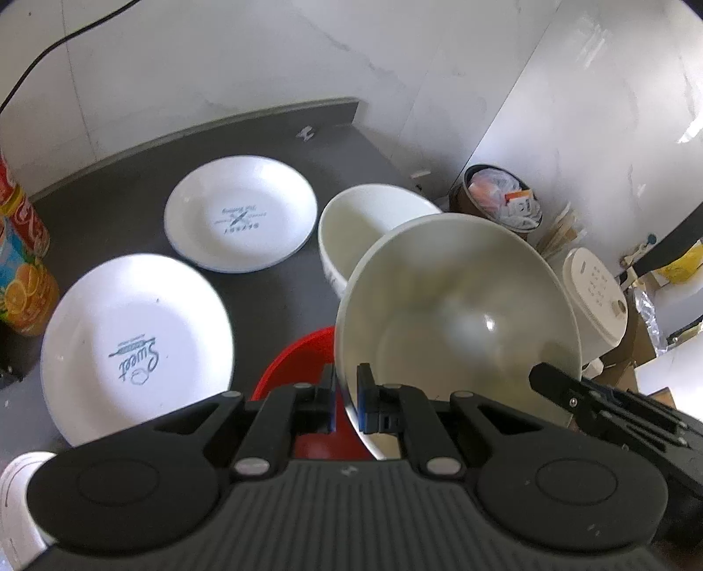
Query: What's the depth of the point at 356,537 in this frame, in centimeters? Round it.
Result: Roughly 4 cm
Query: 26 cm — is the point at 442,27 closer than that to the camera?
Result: No
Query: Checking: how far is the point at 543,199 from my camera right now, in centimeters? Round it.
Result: Roughly 81 cm
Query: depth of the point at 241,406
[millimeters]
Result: Roughly 87 mm
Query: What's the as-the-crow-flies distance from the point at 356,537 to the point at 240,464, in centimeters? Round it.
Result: Roughly 3 cm
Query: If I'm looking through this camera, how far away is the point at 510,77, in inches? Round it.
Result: Roughly 26 in
